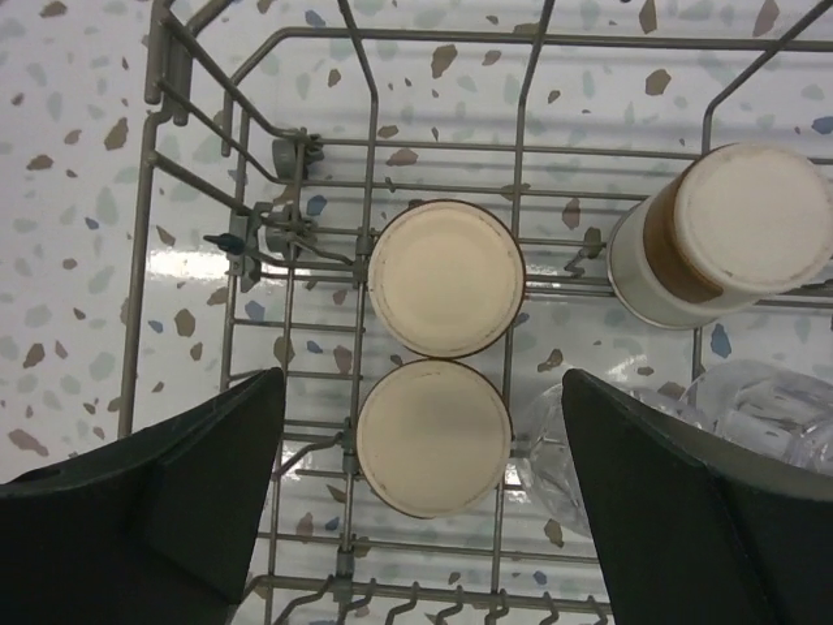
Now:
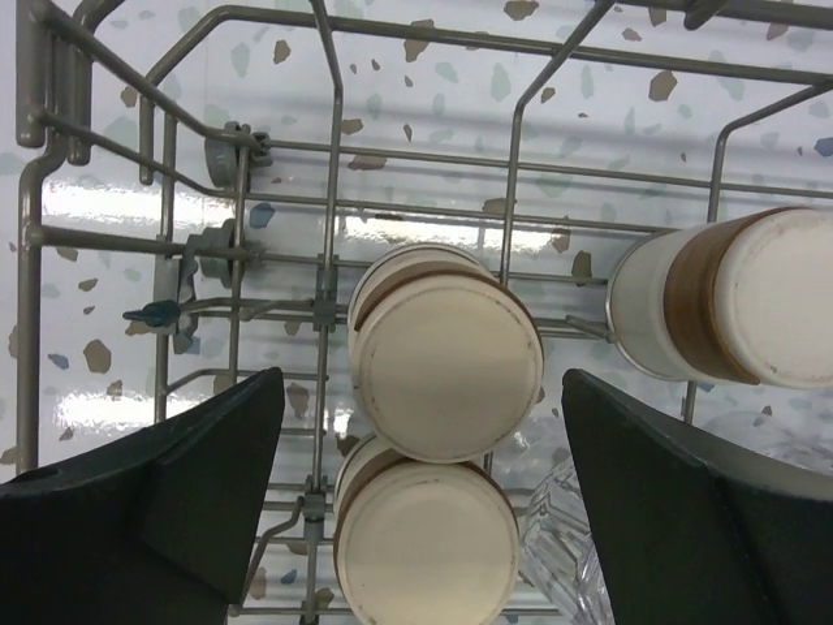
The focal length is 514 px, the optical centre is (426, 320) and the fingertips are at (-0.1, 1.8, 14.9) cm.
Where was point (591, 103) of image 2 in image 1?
[593, 101]
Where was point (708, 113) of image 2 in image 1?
[702, 103]
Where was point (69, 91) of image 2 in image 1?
[177, 74]
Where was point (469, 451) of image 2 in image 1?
[465, 346]
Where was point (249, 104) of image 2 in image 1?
[308, 119]
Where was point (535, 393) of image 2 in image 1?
[516, 298]
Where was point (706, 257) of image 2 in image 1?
[669, 191]
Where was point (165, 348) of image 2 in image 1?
[234, 290]
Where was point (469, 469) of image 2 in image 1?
[469, 370]
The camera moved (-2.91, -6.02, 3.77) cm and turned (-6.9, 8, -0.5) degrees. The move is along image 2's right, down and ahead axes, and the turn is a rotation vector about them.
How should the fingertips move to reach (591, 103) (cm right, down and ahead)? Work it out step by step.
In image 1: (593, 101)
Lens distortion: small
With the camera's turn undone = (593, 101) rotated by (6.9, -8, 0.5) degrees = (526, 34)
Disparity in y = 34 − 103 = -69 px
Pixels from centre = 34 − 320 = -286 px
Depth = (focal length × move down − pixels from centre × move ahead) ÷ disparity = (514 × (-6.02) − (-286) × 3.77) ÷ (-69) = (-3094.28 − (-1078.22)) ÷ (-69) = -2016.06 ÷ (-69) = 29.2 cm
Right of the camera = (x − centre x) × depth ÷ focal length = (591 − 426) × 29.2 ÷ 514 = 9.4 cm
Down from the camera = (y − centre y) × depth ÷ focal length = (103 − 320) × 29.2 ÷ 514 = -12.3 cm
From the fingertips = (right, down, depth) − fingertips = (9.4, -12.3, 29.2) − (-0.1, 1.8, 14.9) = (9.5, -14.1, 14.3) cm
Would the fingertips close on that exact spot? no
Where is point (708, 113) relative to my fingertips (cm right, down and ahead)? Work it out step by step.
In image 1: (702, 103)
Lens distortion: small
With the camera's turn undone = (702, 103) rotated by (6.9, -8, 0.5) degrees = (630, 45)
Disparity in x = 630 − 708 = -78 px
Pixels from centre = 630 − 426 = 204 px
Depth = (focal length × move right − pixels from centre × move ahead) ÷ disparity = (514 × (-2.91) − 204 × 3.77) ÷ (-78) = (-1495.74 − 769.08) ÷ (-78) = -2264.82 ÷ (-78) = 29.0 cm
Right of the camera ≈ 16.1 cm
Down from the camera ≈ -11.9 cm
From the fingertips = (right, down, depth) − fingertips = (16.1, -11.9, 29.0) − (-0.1, 1.8, 14.9) = (16.2, -13.7, 14.1) cm
Would the fingertips close on that exact spot? no
